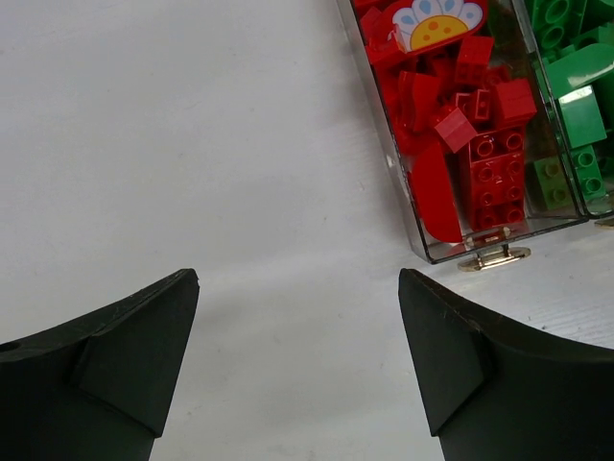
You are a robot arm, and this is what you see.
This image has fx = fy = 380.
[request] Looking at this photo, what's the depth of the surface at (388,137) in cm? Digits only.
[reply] 24.9
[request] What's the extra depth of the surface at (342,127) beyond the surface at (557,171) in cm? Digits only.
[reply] 5.7
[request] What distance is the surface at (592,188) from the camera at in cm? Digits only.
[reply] 22.2
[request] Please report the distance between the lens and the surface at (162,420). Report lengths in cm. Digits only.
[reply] 11.8
